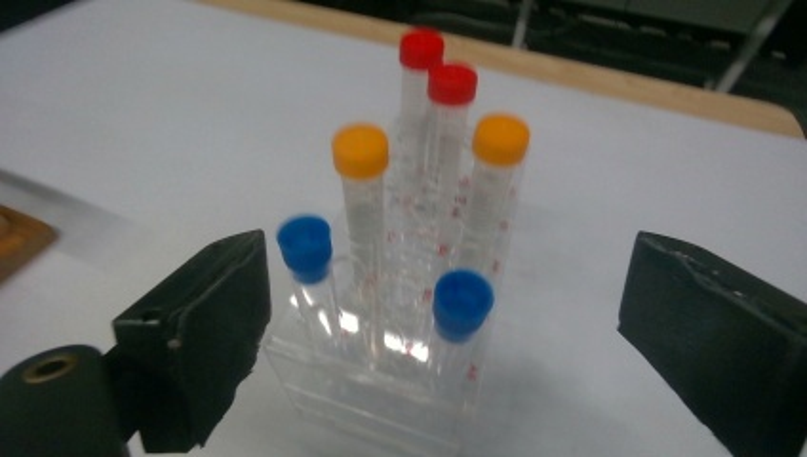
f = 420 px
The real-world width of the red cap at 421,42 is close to 1.9 cm.
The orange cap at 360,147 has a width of 1.9 cm.
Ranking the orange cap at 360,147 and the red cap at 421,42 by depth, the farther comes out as the red cap.
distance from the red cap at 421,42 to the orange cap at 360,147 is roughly 7.3 cm
